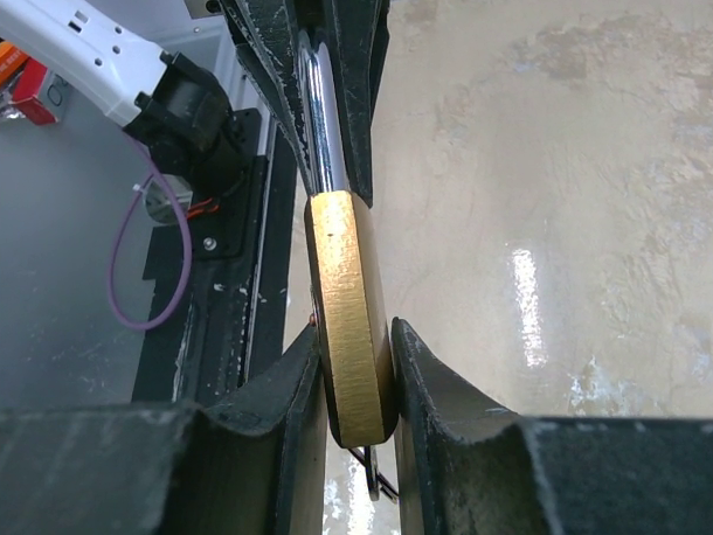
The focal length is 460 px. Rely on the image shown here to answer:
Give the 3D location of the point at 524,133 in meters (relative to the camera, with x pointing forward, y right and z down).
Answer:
(0.464, 0.171, -0.136)

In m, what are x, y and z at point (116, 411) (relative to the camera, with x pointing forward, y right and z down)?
(0.034, -0.018, 0.011)

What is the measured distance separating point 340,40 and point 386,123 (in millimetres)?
404

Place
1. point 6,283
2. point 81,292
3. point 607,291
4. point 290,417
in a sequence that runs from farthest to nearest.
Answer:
point 6,283 → point 81,292 → point 607,291 → point 290,417

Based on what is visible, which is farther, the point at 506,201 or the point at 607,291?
the point at 506,201

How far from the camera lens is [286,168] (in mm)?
525

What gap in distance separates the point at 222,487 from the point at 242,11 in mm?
119

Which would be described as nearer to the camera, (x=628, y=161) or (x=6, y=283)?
(x=628, y=161)

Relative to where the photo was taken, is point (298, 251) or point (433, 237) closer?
point (433, 237)

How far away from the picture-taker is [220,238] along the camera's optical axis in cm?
49.3

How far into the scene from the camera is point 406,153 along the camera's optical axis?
49.1 centimetres

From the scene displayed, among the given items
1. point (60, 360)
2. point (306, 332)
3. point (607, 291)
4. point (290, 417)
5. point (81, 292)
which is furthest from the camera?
point (81, 292)

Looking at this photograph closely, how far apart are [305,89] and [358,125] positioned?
2.1 centimetres

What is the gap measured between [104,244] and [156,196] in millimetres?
81

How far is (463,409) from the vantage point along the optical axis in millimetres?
76

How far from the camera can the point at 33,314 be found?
1.699 feet

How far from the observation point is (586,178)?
427mm

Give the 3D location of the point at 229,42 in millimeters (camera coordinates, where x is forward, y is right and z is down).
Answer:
(644, -177, -314)

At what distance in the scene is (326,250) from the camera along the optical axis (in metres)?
0.103

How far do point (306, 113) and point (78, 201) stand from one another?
56.7 centimetres

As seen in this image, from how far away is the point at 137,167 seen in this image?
0.576 meters

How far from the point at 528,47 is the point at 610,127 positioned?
140mm

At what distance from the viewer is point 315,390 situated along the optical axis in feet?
0.332
